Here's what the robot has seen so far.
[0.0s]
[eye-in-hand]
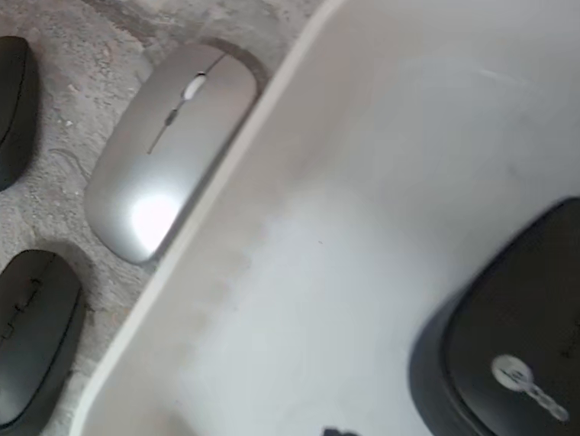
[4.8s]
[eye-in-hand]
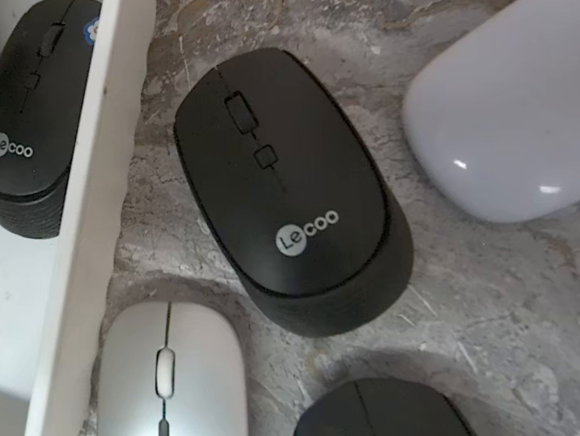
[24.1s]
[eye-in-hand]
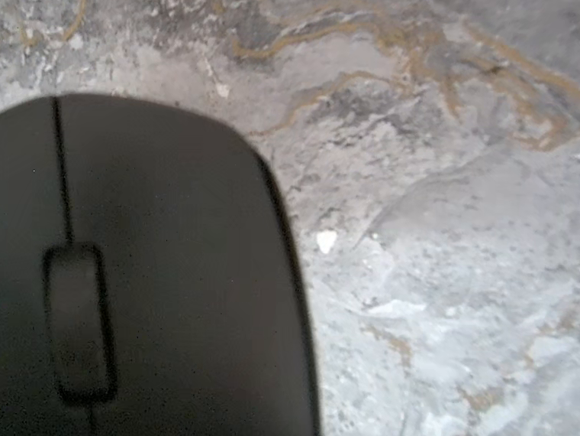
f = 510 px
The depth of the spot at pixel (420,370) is seventeen centimetres.
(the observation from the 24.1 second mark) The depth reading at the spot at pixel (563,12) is fourteen centimetres.
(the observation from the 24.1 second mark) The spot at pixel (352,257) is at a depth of fifteen centimetres.
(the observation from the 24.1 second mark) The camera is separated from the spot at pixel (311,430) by seven centimetres.
